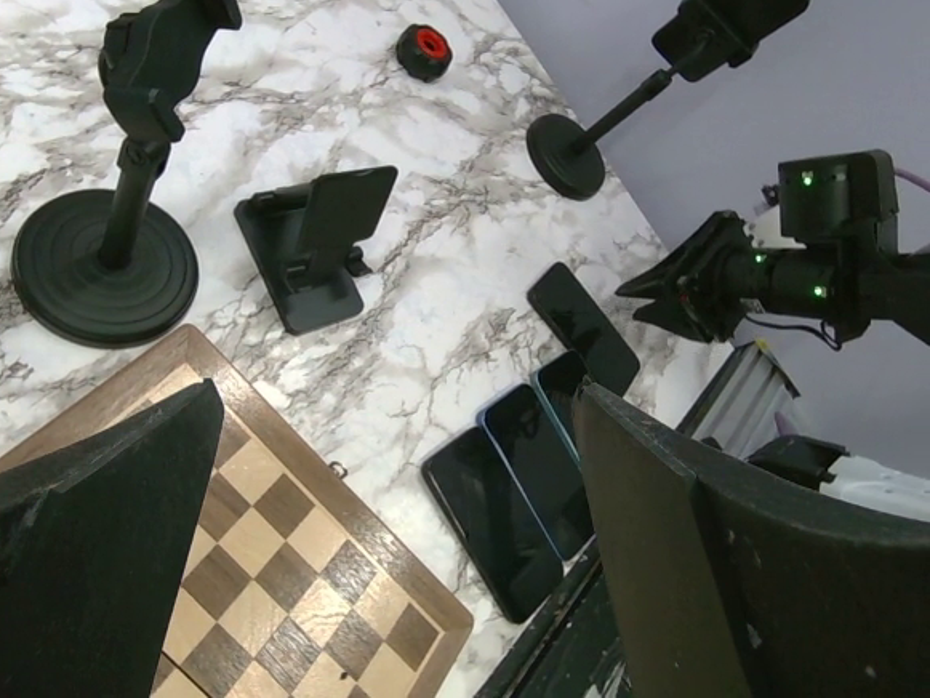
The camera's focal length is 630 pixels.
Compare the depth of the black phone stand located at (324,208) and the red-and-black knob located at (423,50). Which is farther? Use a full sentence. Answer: Checking the black phone stand located at (324,208) against the red-and-black knob located at (423,50), the farther from the camera turns out to be the red-and-black knob.
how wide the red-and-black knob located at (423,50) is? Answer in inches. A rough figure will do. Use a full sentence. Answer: The red-and-black knob located at (423,50) has a width of 2 inches.
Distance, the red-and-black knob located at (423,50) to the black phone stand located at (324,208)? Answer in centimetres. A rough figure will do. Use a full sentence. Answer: The segment joining the red-and-black knob located at (423,50) and the black phone stand located at (324,208) has a length of 31 centimetres.
